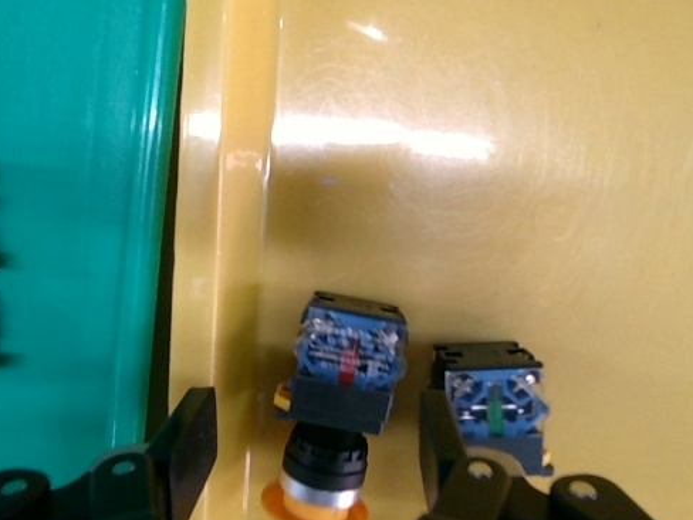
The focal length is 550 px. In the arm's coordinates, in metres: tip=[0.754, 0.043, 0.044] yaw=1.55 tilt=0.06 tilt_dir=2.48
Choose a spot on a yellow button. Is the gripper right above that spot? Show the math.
Yellow button: pixel (333, 424)
Going straight down, the gripper lands at: (321, 397)
Error right in the picture ≈ 0.003 m
Error up in the picture ≈ -0.009 m
Picture right, in the arm's axes = (cos(yaw), sin(yaw)) = (cos(1.55), sin(1.55)) = (0.021, 1.000)
Picture up, in the arm's axes = (-sin(yaw), cos(yaw)) = (-1.000, 0.021)
Move = error right × picture right + error up × picture up = 0.003 × (0.021, 1.000) + (-0.009) × (-1.000, 0.021) = (0.009, 0.003) m
Goal = tip + move = (0.754, 0.043) + (0.009, 0.003) = (0.763, 0.046) m
Distance to move = √(0.009² + 0.003²) = 0.009 m
Lined up (within 0.02 m)? 0.009 < 0.02, so yes
